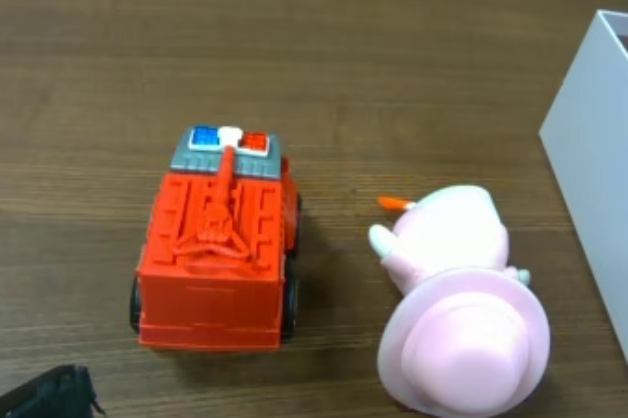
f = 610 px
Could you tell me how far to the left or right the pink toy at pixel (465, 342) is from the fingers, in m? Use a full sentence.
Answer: The lateral move that lines the hand up with the pink toy at pixel (465, 342) is 0.028 meters right.
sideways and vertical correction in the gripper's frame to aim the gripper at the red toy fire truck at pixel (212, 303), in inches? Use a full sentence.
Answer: The sideways and vertical offset from the gripper's axis to the red toy fire truck at pixel (212, 303) is 2.3 inches left and 2.1 inches down.
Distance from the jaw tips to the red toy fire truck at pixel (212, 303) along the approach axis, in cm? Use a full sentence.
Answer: Projected onto the approach axis, the distance from the fingertips to the red toy fire truck at pixel (212, 303) comes to 9.4 centimeters.
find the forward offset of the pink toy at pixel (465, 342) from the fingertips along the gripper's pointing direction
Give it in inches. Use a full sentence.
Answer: Measured along the approach axis, the fingertips are short of the pink toy at pixel (465, 342) by 3.8 inches.
